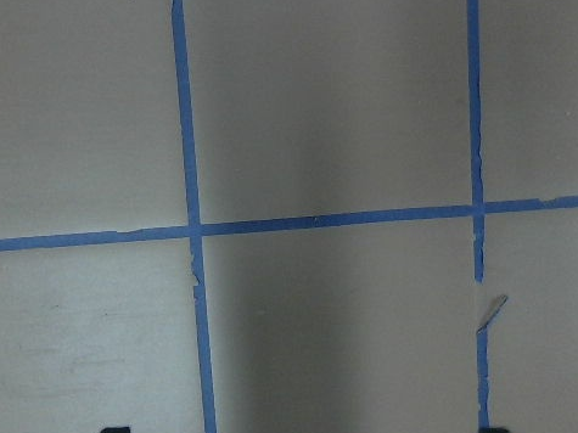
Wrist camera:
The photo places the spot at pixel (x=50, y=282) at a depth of 46.0 centimetres.
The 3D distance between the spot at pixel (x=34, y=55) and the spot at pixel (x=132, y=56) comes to 7.7 centimetres.
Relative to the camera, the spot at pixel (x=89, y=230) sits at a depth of 46.0 centimetres.
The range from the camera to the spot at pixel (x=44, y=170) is 45.3 centimetres.
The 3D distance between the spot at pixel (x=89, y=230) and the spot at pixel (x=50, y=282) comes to 5.5 centimetres.
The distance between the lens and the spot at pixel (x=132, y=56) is 45.3 centimetres.
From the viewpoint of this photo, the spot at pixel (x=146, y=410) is 47.6 centimetres away.
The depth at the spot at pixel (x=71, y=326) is 46.4 centimetres.
